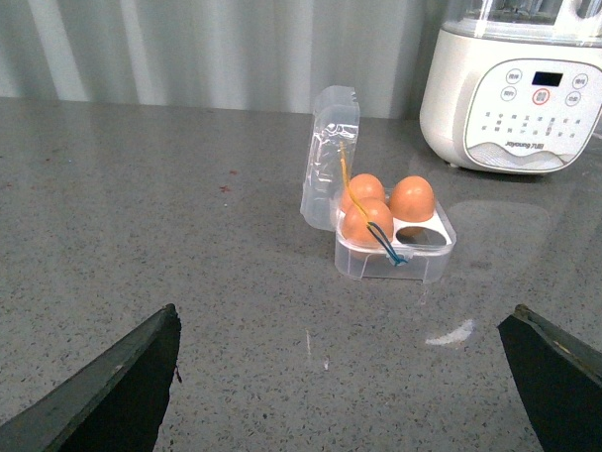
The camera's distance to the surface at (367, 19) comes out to 678 millimetres.
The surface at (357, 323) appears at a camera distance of 287 millimetres.
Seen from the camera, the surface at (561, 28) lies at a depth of 458 millimetres.
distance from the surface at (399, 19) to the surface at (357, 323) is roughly 587 millimetres
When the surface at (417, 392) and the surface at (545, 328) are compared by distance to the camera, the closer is the surface at (545, 328).
